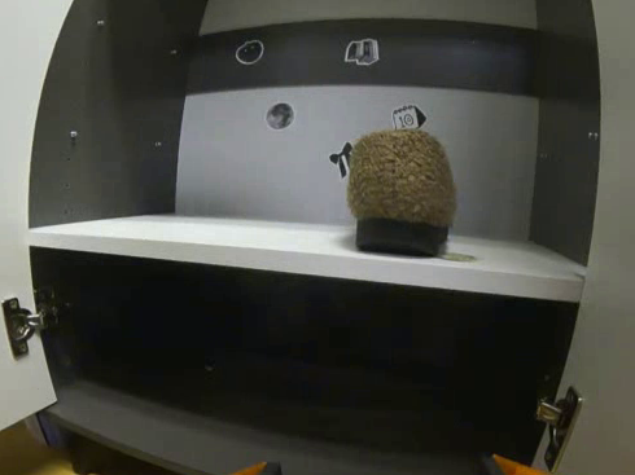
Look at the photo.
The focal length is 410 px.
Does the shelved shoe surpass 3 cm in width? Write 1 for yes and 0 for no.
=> 1
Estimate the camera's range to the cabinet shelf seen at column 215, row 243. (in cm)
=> 27.1 cm
